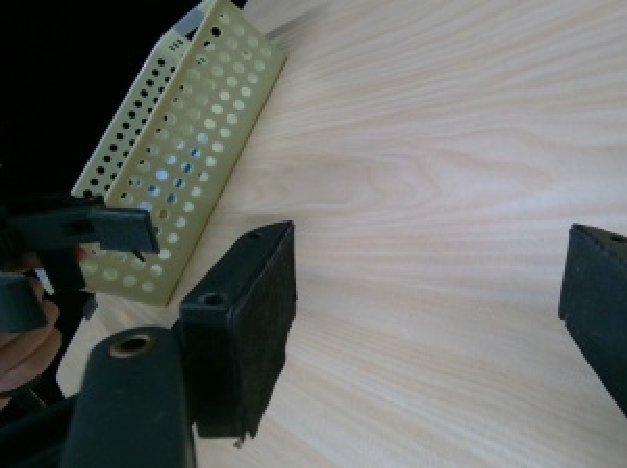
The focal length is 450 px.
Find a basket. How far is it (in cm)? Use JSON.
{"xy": [163, 161], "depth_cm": 37.8}
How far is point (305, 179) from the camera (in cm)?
31.7
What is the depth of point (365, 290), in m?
0.22
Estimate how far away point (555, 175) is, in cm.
17.6
